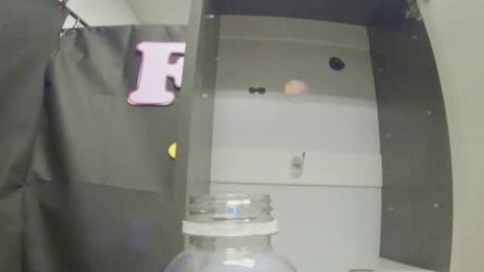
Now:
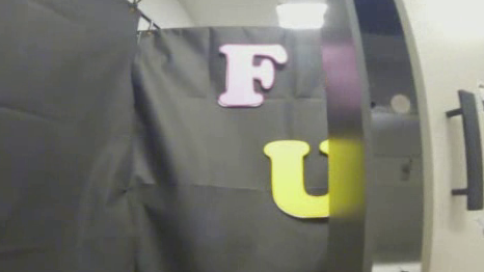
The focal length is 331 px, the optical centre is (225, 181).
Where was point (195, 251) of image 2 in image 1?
[84, 252]
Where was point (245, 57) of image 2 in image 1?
[161, 55]
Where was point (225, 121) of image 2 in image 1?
[131, 120]
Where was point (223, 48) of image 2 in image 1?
[141, 45]
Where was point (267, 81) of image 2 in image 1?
[179, 79]
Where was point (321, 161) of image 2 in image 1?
hidden
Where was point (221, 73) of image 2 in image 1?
[135, 70]
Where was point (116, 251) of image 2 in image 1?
[7, 248]
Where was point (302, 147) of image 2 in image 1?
hidden
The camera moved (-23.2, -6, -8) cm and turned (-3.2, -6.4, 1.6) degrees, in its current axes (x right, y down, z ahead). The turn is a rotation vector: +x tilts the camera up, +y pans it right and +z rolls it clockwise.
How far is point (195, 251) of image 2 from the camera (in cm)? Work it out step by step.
In image 1: (84, 252)
Lens distortion: too large to triangulate
Estimated depth ~ 112.9 cm
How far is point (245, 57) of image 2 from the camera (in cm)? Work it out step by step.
In image 1: (161, 55)
Lens distortion: too large to triangulate
Estimated depth ~ 140.2 cm
